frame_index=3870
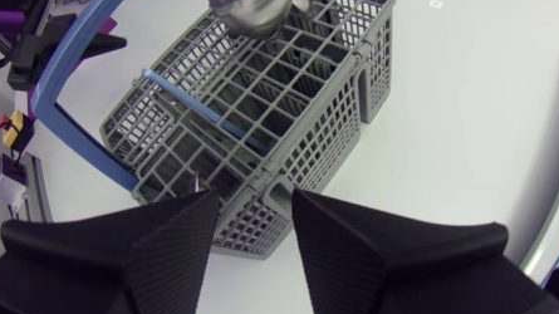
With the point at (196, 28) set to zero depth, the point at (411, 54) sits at 6.6 centimetres.
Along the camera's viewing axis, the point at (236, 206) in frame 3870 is 15.4 centimetres out.
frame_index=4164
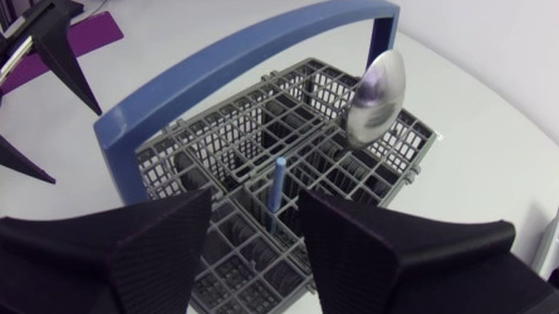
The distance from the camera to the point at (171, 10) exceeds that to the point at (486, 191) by 31.1 centimetres.
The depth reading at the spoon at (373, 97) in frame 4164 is 12.3 centimetres.
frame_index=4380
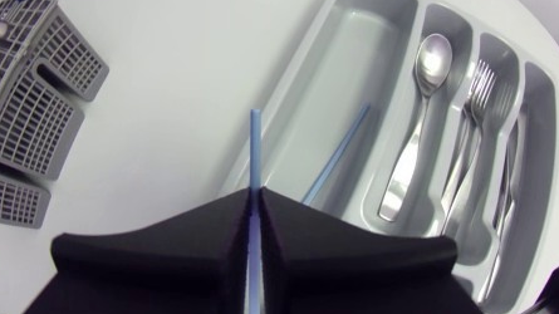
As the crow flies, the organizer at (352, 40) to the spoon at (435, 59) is 9.1 centimetres.
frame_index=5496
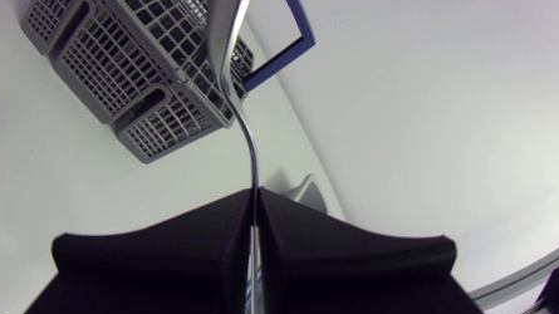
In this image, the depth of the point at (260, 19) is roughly 70.5 centimetres.
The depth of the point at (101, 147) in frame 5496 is 24.1 centimetres.
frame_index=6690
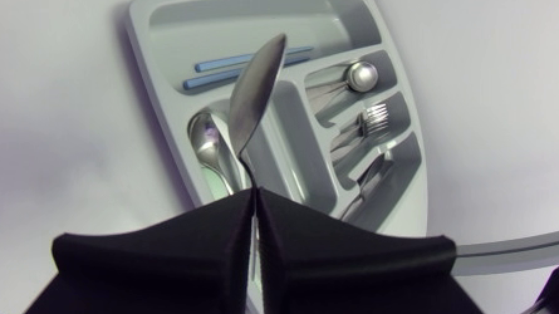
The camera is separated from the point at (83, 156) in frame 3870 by 12.6 centimetres.
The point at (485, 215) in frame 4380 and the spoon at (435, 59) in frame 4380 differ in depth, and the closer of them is the point at (485, 215) in frame 4380.
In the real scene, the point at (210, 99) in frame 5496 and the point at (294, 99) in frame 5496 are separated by 55.5 centimetres, point to point.
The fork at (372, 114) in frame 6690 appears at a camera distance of 39.8 centimetres.
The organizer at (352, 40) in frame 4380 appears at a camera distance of 27.6 centimetres.
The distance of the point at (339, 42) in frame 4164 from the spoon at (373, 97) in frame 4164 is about 47.9 centimetres.
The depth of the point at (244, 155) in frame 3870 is 16.5 centimetres.
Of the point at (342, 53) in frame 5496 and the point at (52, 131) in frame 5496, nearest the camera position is the point at (52, 131) in frame 5496.
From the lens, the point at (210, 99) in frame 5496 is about 23.3 centimetres away.
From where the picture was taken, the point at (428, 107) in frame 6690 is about 64.1 centimetres away.
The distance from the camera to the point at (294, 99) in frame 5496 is 76.9 centimetres.
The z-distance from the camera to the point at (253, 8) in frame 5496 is 69.6 centimetres.
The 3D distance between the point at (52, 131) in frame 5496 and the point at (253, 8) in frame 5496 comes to 64.6 centimetres.
